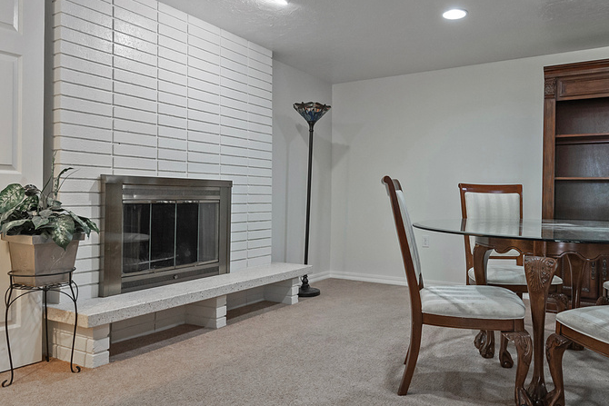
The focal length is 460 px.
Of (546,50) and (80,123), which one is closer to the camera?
(80,123)

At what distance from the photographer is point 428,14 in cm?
317

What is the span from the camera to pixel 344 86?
522 cm

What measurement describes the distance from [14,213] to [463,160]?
3608 mm

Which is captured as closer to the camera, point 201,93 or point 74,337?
point 74,337

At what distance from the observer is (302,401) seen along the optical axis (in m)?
2.02

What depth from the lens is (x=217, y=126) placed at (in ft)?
12.1

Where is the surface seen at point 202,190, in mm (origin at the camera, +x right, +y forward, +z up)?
(-734, 3509, 94)

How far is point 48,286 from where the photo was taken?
2.47m

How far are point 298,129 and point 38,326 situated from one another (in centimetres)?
285

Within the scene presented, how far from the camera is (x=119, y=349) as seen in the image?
290 cm

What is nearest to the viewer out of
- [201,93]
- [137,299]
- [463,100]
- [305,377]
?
[305,377]

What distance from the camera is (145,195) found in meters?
3.14

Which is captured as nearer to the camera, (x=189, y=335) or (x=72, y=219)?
(x=72, y=219)

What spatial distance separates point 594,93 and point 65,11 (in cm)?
367

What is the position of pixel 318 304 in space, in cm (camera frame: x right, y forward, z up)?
(13, 389, -86)

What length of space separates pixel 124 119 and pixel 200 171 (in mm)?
667

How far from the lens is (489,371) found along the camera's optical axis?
224 cm

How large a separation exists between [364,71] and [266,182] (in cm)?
164

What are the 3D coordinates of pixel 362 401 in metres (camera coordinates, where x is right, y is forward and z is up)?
(0.26, 1.98, -0.87)

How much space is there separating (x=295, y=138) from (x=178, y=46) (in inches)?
63.5

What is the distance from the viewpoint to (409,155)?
4774mm

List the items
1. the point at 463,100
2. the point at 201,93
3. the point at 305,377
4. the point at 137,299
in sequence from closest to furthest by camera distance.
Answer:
the point at 305,377 < the point at 137,299 < the point at 201,93 < the point at 463,100
